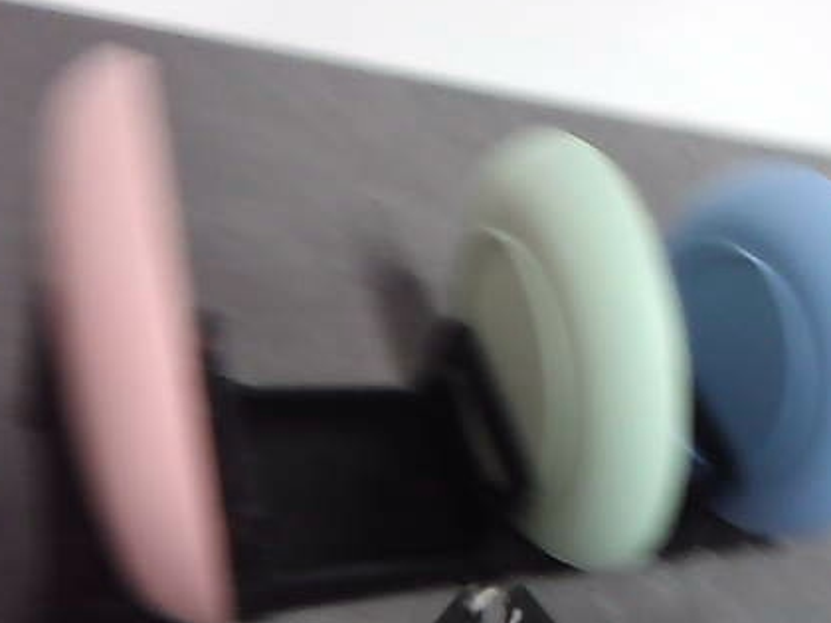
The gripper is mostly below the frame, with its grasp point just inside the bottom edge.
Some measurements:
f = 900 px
- Please report the left/right offset of the pink plate at pixel (133, 333) from the gripper.
- 3.6 inches left.
- How far ahead of your fingertips is the pink plate at pixel (133, 333), counting only the way the gripper faces?
- 4.5 inches.
